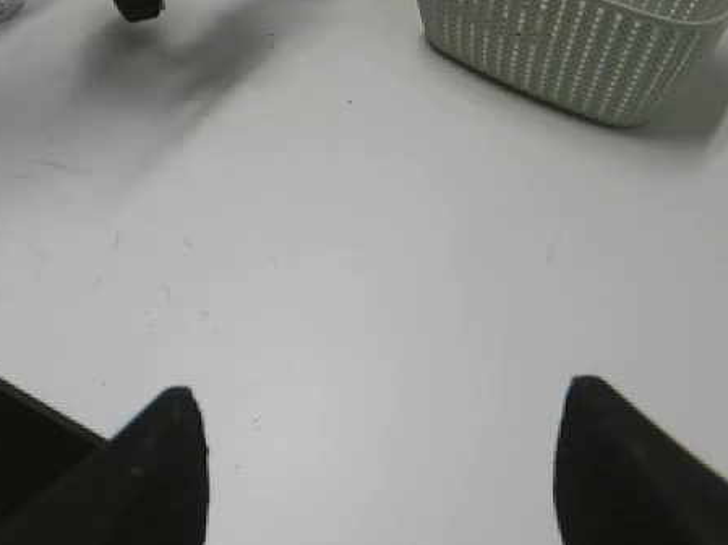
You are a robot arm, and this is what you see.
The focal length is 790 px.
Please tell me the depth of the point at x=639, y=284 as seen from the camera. 43.2 cm
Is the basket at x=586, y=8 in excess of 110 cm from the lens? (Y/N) N
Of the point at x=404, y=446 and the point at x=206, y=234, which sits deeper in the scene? The point at x=206, y=234
